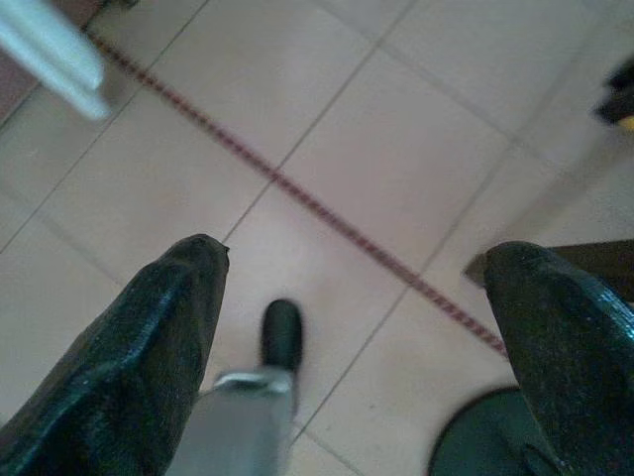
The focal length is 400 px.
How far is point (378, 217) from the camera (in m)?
0.695

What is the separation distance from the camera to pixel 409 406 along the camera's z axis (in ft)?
2.187

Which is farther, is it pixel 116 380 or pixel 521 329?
pixel 521 329

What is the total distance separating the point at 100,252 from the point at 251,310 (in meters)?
0.282

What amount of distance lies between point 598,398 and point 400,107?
715mm

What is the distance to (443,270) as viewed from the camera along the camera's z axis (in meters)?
0.689

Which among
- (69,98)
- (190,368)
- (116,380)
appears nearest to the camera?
(116,380)

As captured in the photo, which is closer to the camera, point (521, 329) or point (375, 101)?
point (521, 329)

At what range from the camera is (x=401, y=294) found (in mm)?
683

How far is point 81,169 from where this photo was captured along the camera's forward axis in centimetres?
69.5

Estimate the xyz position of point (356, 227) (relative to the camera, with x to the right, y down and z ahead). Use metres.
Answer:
(0.071, -0.008, 0.695)

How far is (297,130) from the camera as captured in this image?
709 millimetres

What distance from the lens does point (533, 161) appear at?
724 millimetres

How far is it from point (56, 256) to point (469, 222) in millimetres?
726

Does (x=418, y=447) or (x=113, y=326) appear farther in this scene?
(x=418, y=447)

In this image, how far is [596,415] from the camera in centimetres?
6.3

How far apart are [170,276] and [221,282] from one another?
0.026 m

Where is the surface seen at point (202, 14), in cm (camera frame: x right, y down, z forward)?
(-21.1, -40.6, 73.1)

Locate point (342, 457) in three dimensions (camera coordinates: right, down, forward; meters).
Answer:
(0.045, 0.381, 0.658)

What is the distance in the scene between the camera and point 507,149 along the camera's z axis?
719mm

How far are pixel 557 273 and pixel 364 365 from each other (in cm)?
63.9

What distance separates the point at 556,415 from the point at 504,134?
2.472 feet

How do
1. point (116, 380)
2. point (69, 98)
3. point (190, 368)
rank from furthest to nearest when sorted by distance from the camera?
point (69, 98) → point (190, 368) → point (116, 380)
